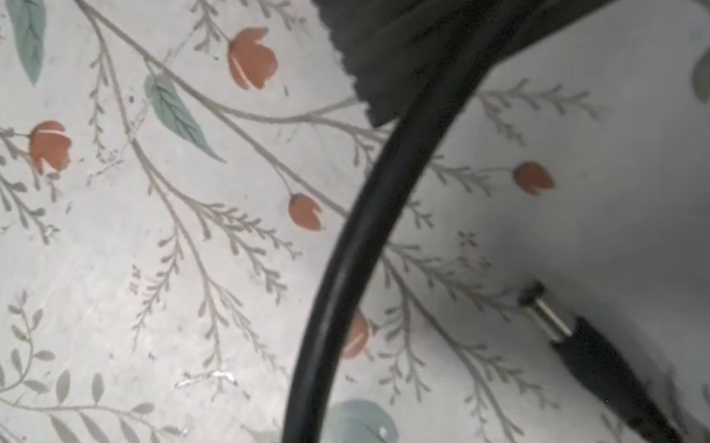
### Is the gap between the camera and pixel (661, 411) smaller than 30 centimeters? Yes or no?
yes

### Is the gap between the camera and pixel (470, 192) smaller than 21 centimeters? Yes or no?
yes

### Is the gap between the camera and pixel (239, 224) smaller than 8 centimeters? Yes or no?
no

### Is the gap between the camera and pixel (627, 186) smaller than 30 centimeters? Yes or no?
yes

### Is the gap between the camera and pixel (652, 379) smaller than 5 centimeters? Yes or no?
no

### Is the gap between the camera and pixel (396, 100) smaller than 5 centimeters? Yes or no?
no

